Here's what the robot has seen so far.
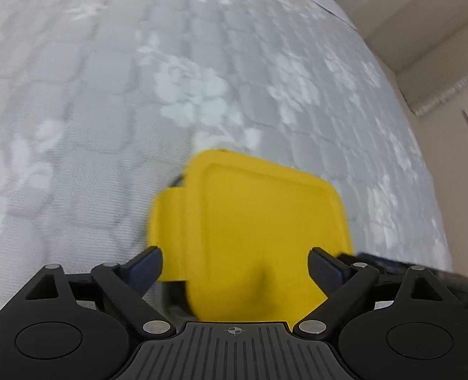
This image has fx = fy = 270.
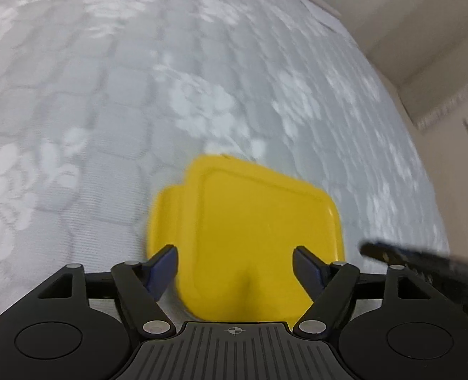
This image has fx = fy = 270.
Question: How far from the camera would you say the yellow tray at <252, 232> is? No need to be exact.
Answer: Approx. 23 centimetres.

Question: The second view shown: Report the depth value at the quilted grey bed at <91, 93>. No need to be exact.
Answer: Approx. 27 centimetres.

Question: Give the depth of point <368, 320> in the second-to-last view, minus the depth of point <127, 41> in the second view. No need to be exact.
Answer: -27 centimetres.

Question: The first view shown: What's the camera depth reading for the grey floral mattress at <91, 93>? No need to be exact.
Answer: Approx. 24 centimetres.

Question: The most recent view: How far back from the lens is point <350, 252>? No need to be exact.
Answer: Approx. 38 centimetres.

